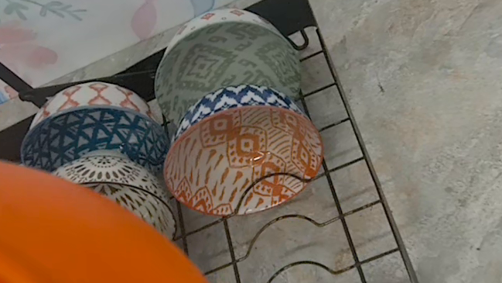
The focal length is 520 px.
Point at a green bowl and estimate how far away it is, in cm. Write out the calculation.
Position in the image: (228, 53)
Opposite edges: (155, 78), (298, 54)
Span in pixels = sqrt((298 - 155)^2 + (78 - 54)^2) = 145 px
Physical span ≈ 11.2 cm
Depth = focal length * physical span / span in pixels = 520 * 11.2 / 145 = 40.2 cm
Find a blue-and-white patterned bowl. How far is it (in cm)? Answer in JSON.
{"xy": [84, 131], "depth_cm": 40.3}
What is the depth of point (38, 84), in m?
0.626
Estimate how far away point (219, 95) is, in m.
0.355
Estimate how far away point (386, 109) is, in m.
0.439
